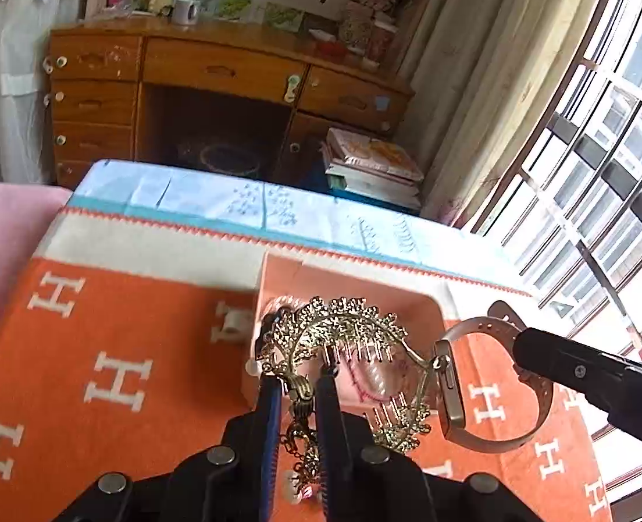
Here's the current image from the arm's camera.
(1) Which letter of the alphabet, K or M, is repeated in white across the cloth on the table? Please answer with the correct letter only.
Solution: H
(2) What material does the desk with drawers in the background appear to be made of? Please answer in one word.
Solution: Wood
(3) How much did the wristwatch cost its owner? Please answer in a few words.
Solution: The photo cannot show this.
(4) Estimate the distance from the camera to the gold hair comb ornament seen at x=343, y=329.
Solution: Approximately 138mm.
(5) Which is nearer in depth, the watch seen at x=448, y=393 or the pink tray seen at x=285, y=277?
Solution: The watch is in front.
